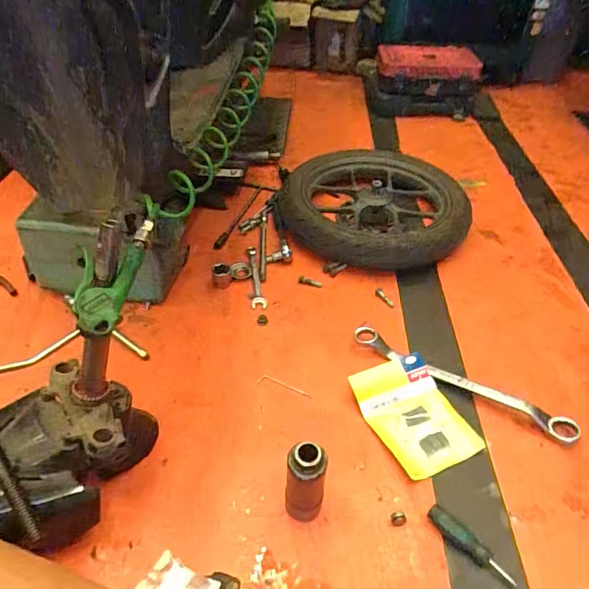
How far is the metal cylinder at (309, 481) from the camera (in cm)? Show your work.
Edges: (308, 441), (304, 522)
True size parallel to the image plane ≈ 10.9 cm
Size in pixels = sqrt((308 - 304)^2 + (522 - 441)^2) = 81 px
Focal length ≈ 440 px
Depth = focal length * true size / size in pixels = 440 * 10.9 / 81 = 59.2 cm
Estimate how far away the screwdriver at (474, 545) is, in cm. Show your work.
Edges: (427, 512), (518, 587)
True size parallel to the image plane ≈ 15.8 cm
Size in pixels = sqrt((518 - 427)^2 + (587 - 512)^2) = 118 px
Depth = focal length * true size / size in pixels = 440 * 15.8 / 118 = 58.9 cm
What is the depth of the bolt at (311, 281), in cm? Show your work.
Edges: (298, 279), (322, 284)
True size parallel to the image plane ≈ 5.5 cm
Size in pixels = sqrt((322 - 298)^2 + (284 - 279)^2) = 25 px
Depth = focal length * true size / size in pixels = 440 * 5.5 / 25 = 96.8 cm
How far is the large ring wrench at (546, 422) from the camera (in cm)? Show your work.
Edges: (356, 328), (580, 438)
True size parallel to the image plane ≈ 44.4 cm
Size in pixels = sqrt((580 - 356)^2 + (438 - 328)^2) = 250 px
Depth = focal length * true size / size in pixels = 440 * 44.4 / 250 = 78.1 cm
